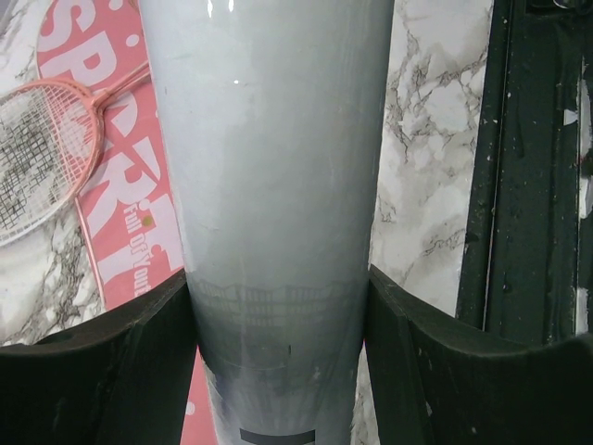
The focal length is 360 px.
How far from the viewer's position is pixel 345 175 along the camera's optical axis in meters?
0.089

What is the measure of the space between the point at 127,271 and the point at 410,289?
27.5 centimetres

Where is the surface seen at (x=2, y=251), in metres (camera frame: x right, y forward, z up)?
(-0.357, 0.432, -0.030)

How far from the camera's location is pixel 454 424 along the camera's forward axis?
0.210ft

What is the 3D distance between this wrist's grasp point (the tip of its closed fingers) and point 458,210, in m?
0.231

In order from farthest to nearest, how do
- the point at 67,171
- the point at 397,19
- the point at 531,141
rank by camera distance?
the point at 67,171
the point at 397,19
the point at 531,141

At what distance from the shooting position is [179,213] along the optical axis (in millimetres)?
100

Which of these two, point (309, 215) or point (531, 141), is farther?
point (531, 141)

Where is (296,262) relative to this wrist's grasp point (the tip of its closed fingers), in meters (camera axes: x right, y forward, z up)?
(0.006, -0.056, 0.010)

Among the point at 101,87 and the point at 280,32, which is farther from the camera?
the point at 101,87

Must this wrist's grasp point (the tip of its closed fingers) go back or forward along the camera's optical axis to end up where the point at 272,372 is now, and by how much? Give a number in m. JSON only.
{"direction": "back", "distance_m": 0.042}

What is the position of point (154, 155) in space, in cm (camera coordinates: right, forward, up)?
(-16.2, 40.6, 8.0)

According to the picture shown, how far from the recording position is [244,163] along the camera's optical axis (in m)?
0.082

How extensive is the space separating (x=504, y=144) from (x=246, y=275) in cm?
32.6

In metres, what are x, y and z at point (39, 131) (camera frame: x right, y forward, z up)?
(-0.345, 0.477, 0.127)

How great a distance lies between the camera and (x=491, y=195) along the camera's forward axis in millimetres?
322

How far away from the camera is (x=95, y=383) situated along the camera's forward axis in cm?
6.7

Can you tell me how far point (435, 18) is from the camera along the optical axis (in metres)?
0.388

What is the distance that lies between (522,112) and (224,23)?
1.159ft

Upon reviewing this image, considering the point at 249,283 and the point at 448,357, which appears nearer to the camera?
the point at 448,357

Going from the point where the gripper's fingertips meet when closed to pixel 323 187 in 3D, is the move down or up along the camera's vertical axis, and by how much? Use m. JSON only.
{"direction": "up", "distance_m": 0.028}

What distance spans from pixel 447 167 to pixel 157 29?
31.0 centimetres

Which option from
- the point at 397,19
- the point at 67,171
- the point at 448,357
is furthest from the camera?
the point at 67,171

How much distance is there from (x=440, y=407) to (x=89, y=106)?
1.582 feet

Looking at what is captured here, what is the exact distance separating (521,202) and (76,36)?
57.5 cm

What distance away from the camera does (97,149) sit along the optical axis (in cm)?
41.5

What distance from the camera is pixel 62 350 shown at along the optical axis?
61mm
